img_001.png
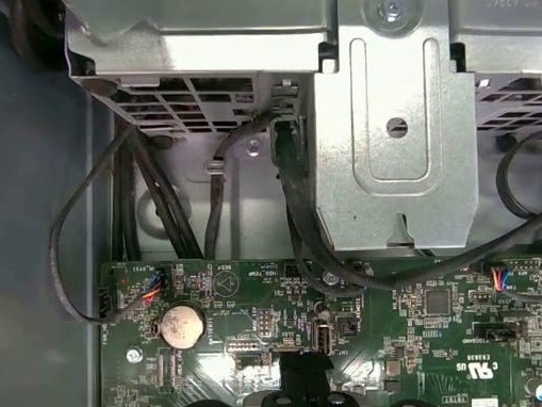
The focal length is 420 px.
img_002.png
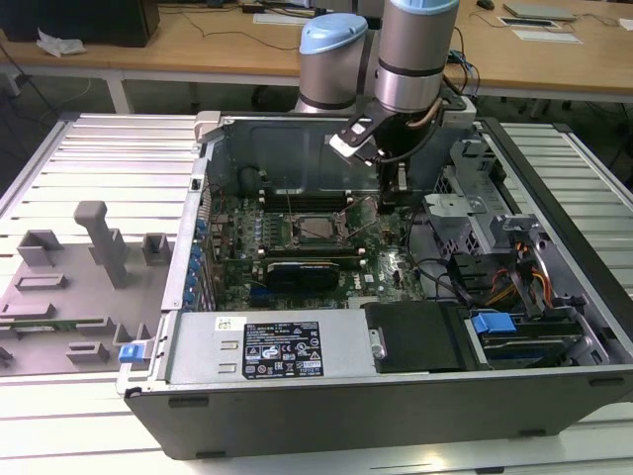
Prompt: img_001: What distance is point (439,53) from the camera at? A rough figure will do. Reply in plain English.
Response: It's roughly 0.13 metres from the lens.

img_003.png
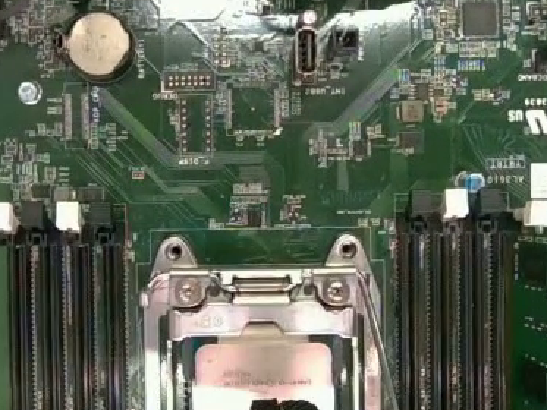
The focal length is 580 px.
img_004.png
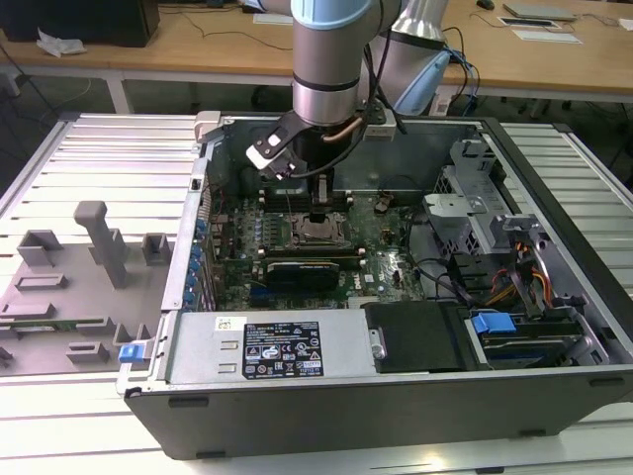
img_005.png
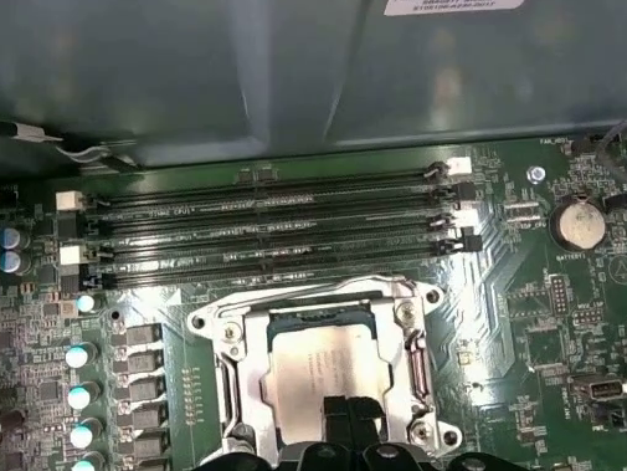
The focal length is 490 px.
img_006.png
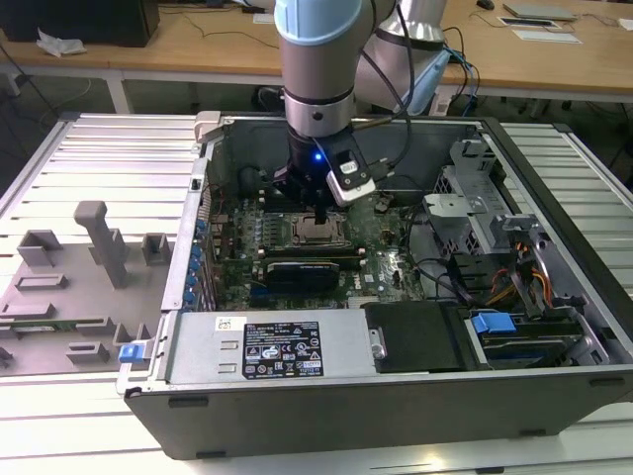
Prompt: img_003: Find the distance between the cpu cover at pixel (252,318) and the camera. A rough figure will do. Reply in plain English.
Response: Looks like 0.18 metres.

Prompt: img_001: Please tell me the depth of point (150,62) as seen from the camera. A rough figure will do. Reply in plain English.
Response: Estimated at 0.13 metres.

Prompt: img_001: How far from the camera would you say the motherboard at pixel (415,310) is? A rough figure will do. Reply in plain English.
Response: The camera is 0.20 metres from the motherboard at pixel (415,310).

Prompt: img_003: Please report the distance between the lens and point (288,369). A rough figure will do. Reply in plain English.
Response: Looks like 0.18 metres.

